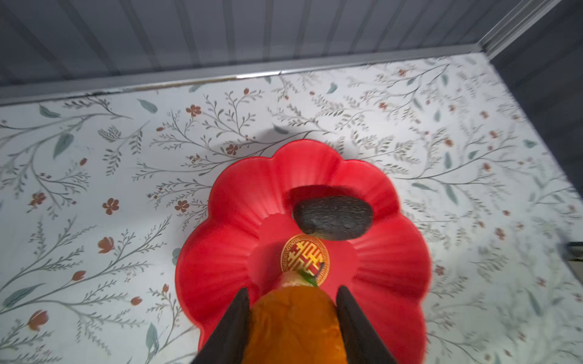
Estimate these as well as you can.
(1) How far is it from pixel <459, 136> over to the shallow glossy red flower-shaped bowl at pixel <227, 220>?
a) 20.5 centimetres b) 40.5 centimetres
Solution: b
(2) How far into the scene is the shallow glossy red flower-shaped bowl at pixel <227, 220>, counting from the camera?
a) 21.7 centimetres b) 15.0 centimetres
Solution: a
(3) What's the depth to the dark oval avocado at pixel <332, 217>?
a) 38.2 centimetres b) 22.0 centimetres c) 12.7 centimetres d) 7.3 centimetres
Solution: b
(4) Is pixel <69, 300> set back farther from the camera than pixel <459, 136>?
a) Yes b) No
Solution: b
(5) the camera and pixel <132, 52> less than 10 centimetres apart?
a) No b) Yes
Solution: a
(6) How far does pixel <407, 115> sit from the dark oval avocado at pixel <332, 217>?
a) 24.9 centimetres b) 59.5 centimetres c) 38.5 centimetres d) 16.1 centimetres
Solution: a
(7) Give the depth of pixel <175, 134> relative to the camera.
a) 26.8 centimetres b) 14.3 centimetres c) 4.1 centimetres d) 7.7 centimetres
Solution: a
